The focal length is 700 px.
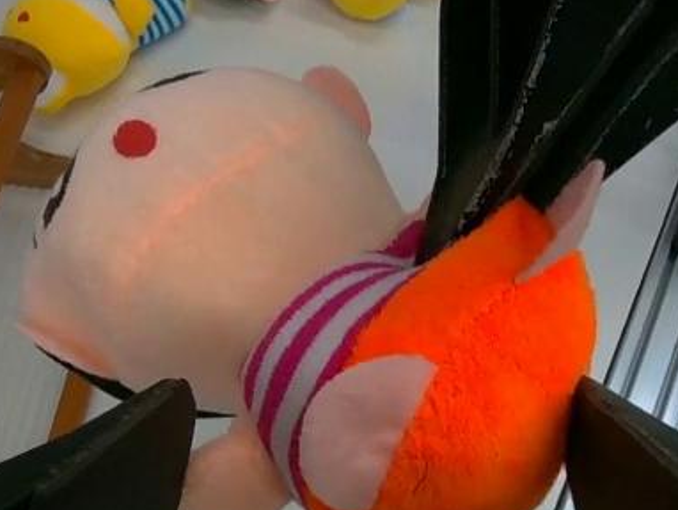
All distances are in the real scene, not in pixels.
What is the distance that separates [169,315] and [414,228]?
0.202 feet

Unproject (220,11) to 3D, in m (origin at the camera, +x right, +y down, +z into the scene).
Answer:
(-0.119, -0.246, 0.727)

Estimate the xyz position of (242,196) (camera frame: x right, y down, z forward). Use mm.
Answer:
(-22, -13, 161)

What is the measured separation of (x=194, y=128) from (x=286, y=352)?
6.0 cm

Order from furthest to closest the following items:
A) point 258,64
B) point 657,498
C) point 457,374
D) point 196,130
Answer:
point 258,64, point 196,130, point 457,374, point 657,498

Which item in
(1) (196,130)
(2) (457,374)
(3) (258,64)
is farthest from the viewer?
(3) (258,64)

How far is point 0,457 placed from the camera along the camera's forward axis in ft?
1.68

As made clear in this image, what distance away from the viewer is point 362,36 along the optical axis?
0.72m

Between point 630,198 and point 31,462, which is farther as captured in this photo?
point 630,198

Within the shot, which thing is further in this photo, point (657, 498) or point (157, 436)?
point (157, 436)

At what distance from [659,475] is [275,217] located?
0.10 meters

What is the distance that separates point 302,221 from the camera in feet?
0.53

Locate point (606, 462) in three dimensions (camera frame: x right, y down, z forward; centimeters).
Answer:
(4.6, 3.5, 11.4)

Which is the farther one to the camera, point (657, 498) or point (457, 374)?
point (457, 374)

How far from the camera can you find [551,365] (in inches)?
5.01

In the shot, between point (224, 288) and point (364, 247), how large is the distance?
0.03 meters

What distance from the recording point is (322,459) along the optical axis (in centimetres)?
12.2

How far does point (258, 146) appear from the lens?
0.546ft

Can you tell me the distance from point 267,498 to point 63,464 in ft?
0.20

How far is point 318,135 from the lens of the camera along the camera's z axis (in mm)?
173

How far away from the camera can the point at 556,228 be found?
0.14 metres

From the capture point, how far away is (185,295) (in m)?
0.15

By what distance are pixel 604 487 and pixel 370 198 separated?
8.7 centimetres
